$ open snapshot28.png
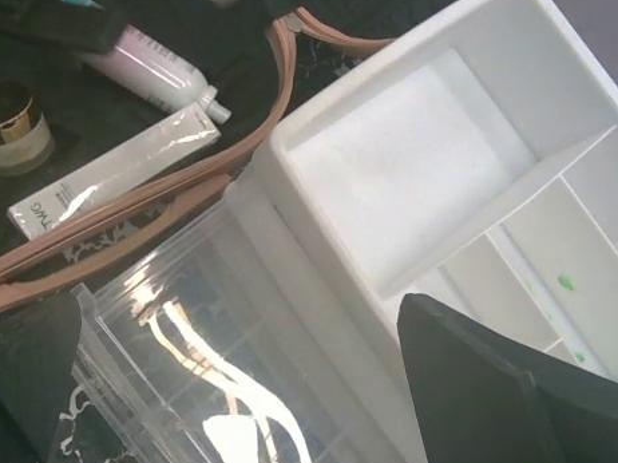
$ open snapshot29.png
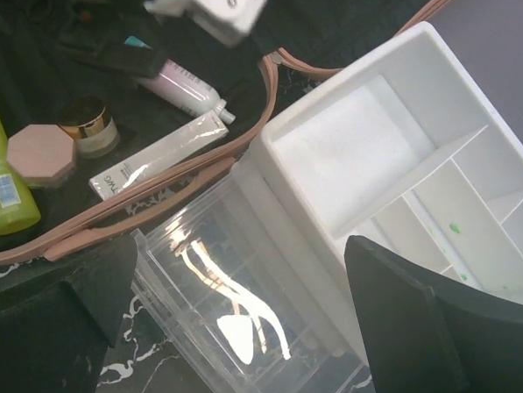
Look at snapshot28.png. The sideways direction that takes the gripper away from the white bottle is right.
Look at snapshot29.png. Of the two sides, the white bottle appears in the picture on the left.
